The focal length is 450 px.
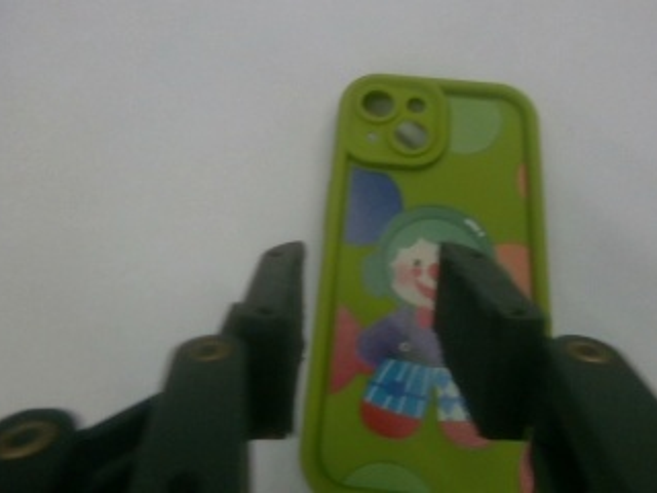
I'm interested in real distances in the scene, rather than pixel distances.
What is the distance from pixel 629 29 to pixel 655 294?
12.3 cm

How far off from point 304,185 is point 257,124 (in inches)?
1.38

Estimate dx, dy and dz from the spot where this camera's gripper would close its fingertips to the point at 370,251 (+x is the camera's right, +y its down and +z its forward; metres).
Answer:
(0.005, -0.005, 0.040)

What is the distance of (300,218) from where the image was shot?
0.170m

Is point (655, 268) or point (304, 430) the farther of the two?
point (655, 268)

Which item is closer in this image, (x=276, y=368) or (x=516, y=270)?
(x=276, y=368)

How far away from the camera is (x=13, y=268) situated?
6.49 inches

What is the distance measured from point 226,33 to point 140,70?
0.041 m

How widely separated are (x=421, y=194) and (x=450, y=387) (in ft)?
0.217

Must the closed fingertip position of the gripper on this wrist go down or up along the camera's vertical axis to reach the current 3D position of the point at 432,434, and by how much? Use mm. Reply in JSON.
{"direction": "down", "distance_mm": 49}

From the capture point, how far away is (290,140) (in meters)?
0.182

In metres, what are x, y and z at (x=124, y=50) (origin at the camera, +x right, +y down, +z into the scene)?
(-0.091, -0.088, 0.198)

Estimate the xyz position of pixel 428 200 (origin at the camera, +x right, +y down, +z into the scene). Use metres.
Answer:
(0.035, -0.016, 0.159)

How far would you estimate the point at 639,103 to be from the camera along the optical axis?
0.608 ft

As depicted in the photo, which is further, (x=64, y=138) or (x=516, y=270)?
(x=64, y=138)

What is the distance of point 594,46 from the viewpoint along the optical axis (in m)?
0.196

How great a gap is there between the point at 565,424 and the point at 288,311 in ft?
0.147

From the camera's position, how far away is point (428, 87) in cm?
17.2

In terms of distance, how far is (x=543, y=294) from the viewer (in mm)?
147

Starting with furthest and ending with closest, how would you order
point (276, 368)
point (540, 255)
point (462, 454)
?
point (540, 255), point (462, 454), point (276, 368)

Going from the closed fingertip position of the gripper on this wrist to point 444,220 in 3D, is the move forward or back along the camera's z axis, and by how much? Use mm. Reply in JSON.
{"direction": "forward", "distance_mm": 44}

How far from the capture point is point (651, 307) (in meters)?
0.157

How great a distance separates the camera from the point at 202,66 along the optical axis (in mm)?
195

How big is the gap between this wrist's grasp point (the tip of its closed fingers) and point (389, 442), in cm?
5.6

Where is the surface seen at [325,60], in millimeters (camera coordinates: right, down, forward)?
(-1, -81, 195)

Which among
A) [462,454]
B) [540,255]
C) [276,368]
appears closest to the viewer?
[276,368]

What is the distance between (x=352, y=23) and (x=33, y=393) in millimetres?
194
